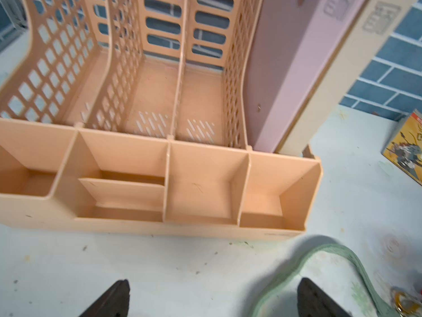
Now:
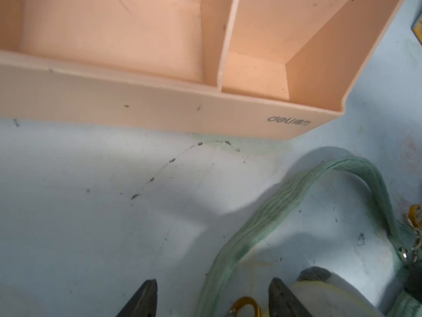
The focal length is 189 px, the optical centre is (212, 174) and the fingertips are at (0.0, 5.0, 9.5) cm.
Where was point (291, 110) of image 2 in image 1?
[274, 231]
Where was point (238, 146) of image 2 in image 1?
[252, 244]
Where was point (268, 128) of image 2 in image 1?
[266, 237]
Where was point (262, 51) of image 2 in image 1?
[264, 191]
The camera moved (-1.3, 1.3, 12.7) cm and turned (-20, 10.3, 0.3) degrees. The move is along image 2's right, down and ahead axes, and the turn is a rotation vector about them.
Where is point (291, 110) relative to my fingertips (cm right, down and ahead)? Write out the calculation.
Match in image 1: (274, 231)
Lens distortion: small
Corrected for the turn = (274, 231) rotated by (20, -10.3, -0.3) degrees = (236, 162)
Disparity in x = 236 - 291 = -55 px
Pixels from centre = 236 - 212 = 24 px
Depth = (focal length · move right - pixels from centre · move ahead) / disparity = (189 · (-1.3) - 24 · 12.7) / (-55) = (-245.7 - 304.8) / (-55) = -550.5 / (-55) = 10.0 cm
Right of the camera ≈ 4.2 cm
Down from the camera ≈ -3.2 cm
Offset = (right, down, depth) - fingertips = (4.2, -3.2, 10.0) - (0.0, 5.0, 9.5) = (4.2, -8.2, 0.5) cm
If I closed now, would that point be between the fingertips? no
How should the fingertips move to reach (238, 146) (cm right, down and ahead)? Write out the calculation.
Match in image 1: (252, 244)
Lens distortion: small, but non-square pixels can throw off triangulation
Estimated depth ≈ 13.6 cm
Right of the camera = (x - centre x) · depth / focal length = (238 - 212) · 13.6 / 189 = 1.9 cm
Down from the camera = (y - centre y) · depth / focal length = (146 - 174) · 13.6 / 189 = -2.0 cm
Offset = (right, down, depth) - fingertips = (1.9, -2.0, 13.6) - (0.0, 5.0, 9.5) = (1.9, -7.0, 4.1) cm
If I closed now, would that point be between the fingertips? no
